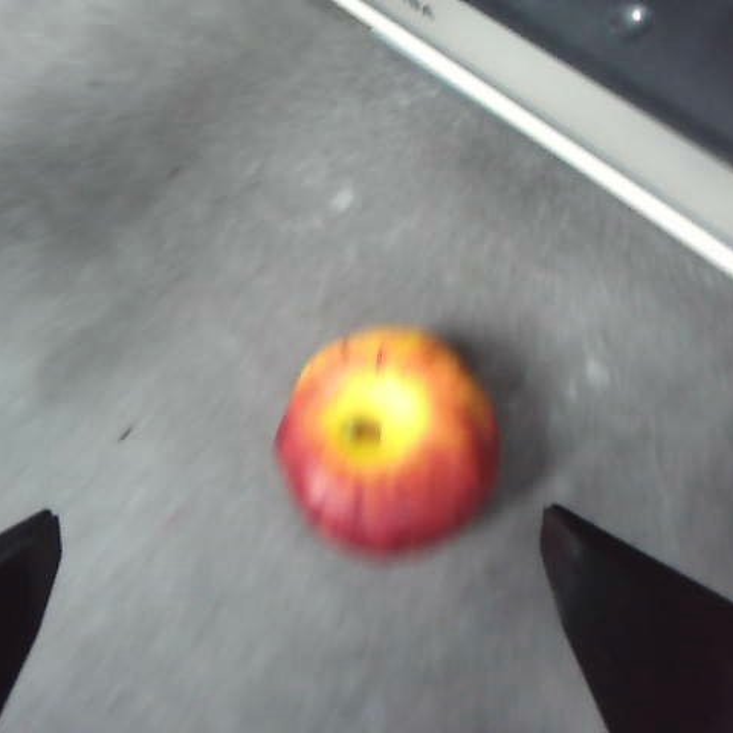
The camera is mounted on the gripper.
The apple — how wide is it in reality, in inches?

2.6

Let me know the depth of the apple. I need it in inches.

8.0

